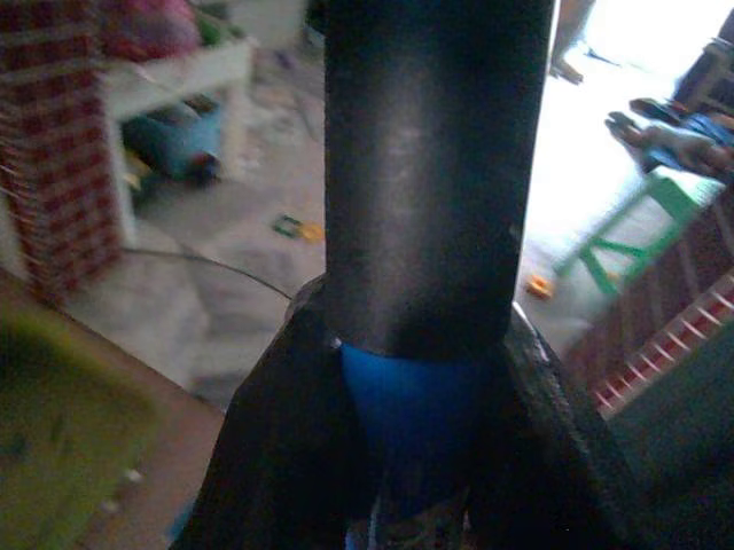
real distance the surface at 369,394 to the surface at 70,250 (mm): 1002
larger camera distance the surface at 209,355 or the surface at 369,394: surface at 209,355
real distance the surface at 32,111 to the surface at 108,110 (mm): 168
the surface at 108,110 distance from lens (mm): 851
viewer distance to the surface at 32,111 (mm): 695
